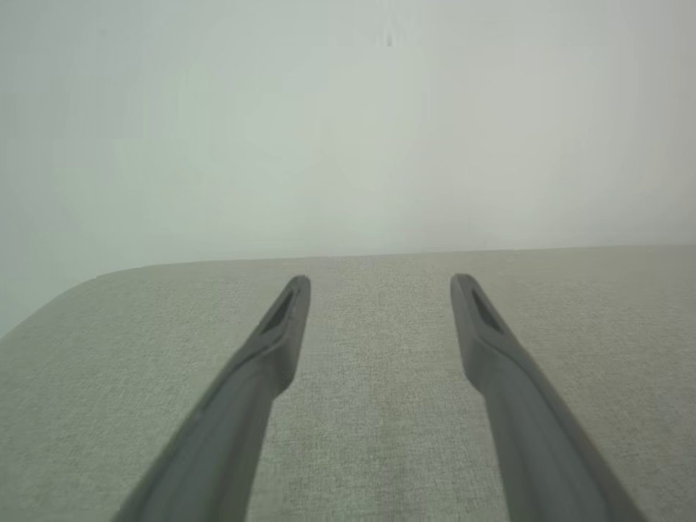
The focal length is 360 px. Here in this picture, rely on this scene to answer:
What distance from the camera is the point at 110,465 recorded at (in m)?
0.20

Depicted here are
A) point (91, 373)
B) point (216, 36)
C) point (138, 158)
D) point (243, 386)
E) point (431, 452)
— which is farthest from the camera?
point (138, 158)

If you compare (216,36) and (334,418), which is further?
(216,36)

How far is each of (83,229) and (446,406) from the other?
0.64m

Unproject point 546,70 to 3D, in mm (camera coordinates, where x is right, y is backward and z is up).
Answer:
(296, -503, 286)

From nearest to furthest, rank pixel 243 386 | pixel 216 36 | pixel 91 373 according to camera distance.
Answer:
1. pixel 243 386
2. pixel 91 373
3. pixel 216 36

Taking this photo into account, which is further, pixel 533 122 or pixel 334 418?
pixel 533 122

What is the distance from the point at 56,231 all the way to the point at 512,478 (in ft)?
2.43

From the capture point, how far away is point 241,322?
318mm

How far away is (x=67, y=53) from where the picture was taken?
49.3 centimetres

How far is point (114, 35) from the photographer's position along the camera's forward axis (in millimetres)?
486

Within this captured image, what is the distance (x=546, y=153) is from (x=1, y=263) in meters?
0.94

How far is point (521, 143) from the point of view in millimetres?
545

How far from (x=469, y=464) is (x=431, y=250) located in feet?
1.51

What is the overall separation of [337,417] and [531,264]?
29.8 cm

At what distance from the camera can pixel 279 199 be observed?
1.892 feet

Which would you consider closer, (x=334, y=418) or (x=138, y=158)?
(x=334, y=418)

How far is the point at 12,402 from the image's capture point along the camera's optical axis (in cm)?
26.0

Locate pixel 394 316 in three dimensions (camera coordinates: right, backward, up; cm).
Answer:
(4.2, -30.7, -4.9)

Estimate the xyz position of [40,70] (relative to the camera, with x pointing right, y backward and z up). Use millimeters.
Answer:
(-425, -501, 264)

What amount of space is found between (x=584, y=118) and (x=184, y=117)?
613 mm

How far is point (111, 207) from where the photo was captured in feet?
1.90

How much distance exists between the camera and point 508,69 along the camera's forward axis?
1.650 feet
